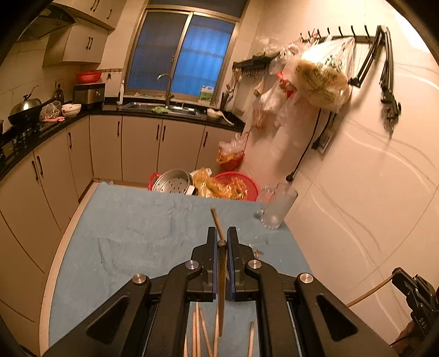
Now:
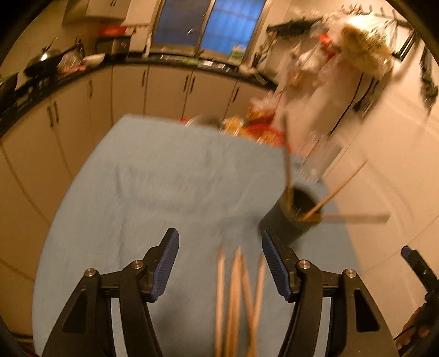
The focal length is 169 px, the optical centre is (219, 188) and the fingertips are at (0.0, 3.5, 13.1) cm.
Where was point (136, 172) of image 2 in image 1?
[114, 243]
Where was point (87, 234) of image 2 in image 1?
[84, 294]
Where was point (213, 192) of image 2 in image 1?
[177, 256]
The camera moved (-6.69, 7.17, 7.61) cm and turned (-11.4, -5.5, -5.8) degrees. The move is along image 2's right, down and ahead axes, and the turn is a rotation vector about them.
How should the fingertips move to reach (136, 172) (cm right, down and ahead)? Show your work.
Match in image 1: (114, 243)
Lens distortion: too large to triangulate
Estimated depth ≈ 31.2 cm
Right of the camera ≈ -16.9 cm
Down from the camera ≈ -3.4 cm
Offset = (right, down, depth) - fingertips = (-16.9, -3.4, 31.2) - (0.0, 3.5, 13.1) = (-16.9, -6.9, 18.1) cm
Would closing now pinch that exact spot? no
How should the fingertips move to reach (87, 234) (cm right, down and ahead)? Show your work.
Match in image 1: (84, 294)
Lens distortion: too large to triangulate
Estimated depth ≈ 19.9 cm
Right of the camera ≈ -21.0 cm
Down from the camera ≈ 7.3 cm
Offset = (right, down, depth) - fingertips = (-21.0, 7.3, 19.9) - (0.0, 3.5, 13.1) = (-21.0, 3.8, 6.8) cm
Would closing now pinch that exact spot? no
